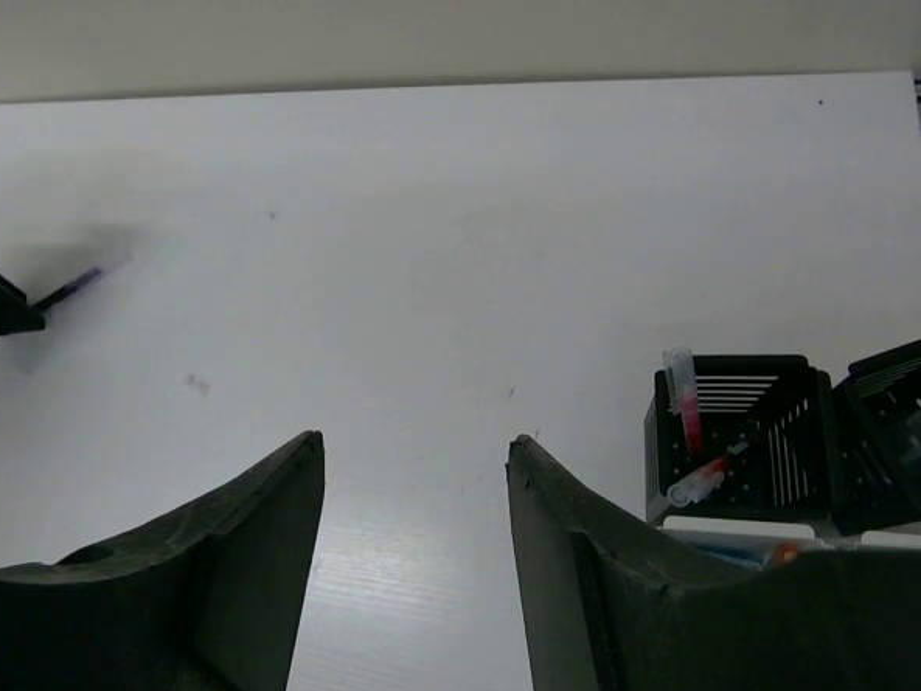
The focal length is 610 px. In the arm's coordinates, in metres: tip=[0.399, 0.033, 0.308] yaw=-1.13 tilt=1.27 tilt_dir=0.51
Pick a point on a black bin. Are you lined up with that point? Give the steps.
Black bin: at (895, 474)
Going straight down, the gripper lands at: (518, 559)
Error right in the picture ≈ 0.190 m
Error up in the picture ≈ 0.026 m
Picture right, in the arm's axes = (cos(yaw), sin(yaw)) = (cos(-1.13), sin(-1.13)) = (0.427, -0.904)
Picture up, in the arm's axes = (-sin(yaw), cos(yaw)) = (0.904, 0.427)
Move = error right × picture right + error up × picture up = 0.190 × (0.427, -0.904) + 0.026 × (0.904, 0.427) = (0.105, -0.161) m
Goal = tip + move = (0.399, 0.033) + (0.105, -0.161) = (0.504, -0.128) m
Distance to move = √(0.105² + (-0.161)²) = 0.192 m
Lined up (within 0.02 m)? 0.192 ≥ 0.02, so no
